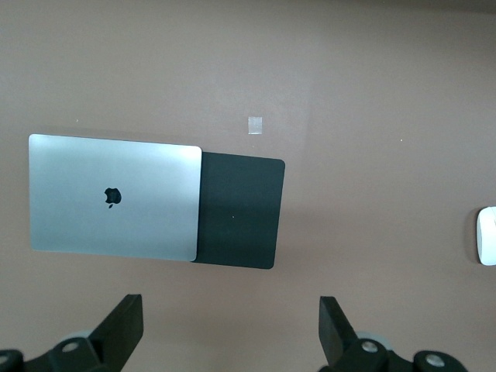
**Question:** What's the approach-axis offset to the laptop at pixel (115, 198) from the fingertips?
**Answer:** 36.9 centimeters

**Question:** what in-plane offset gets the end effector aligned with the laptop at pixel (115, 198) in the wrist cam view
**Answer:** left: 23.0 centimeters, up: 1.5 centimeters

